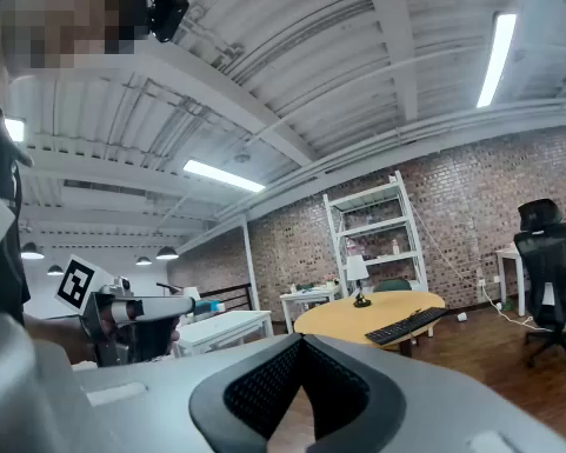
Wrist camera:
| nearer of pixel [250, 262] and the keyboard near [405, 325] | the keyboard near [405, 325] |
| estimated 3D distance, the keyboard near [405, 325] to pixel [172, 206] | 14.1 ft |
| pixel [408, 151]-to-pixel [172, 206] depth gap | 4.5 ft |
| distance from camera to pixel [257, 237] | 13.0 ft |
